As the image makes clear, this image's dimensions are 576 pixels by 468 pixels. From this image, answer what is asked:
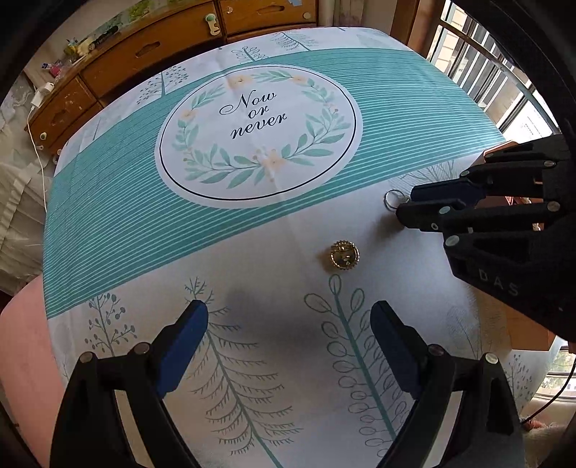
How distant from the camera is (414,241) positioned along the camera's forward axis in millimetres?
141

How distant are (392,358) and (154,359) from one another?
0.334 ft

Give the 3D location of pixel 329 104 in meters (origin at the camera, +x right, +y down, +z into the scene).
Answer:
(0.042, -0.135, 0.181)

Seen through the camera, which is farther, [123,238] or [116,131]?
[116,131]

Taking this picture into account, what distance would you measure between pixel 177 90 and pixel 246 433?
36.1 centimetres

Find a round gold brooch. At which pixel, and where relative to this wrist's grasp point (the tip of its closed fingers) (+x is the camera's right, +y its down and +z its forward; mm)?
(345, 255), offset (37, -27, 7)

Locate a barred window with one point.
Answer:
(479, 61)

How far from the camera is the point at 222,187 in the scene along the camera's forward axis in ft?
0.527

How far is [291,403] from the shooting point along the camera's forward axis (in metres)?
0.116

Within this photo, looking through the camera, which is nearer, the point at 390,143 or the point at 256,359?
the point at 256,359

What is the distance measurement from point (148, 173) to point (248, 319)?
0.522ft

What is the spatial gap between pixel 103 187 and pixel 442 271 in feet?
1.072

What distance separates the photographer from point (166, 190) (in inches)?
6.44

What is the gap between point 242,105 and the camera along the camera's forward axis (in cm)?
18.7

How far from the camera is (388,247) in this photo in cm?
14.1

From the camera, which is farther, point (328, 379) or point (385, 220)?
point (385, 220)

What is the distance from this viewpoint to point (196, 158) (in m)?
0.171

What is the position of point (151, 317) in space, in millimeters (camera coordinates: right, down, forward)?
(-100, 54, 135)

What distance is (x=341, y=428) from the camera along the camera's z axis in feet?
0.354
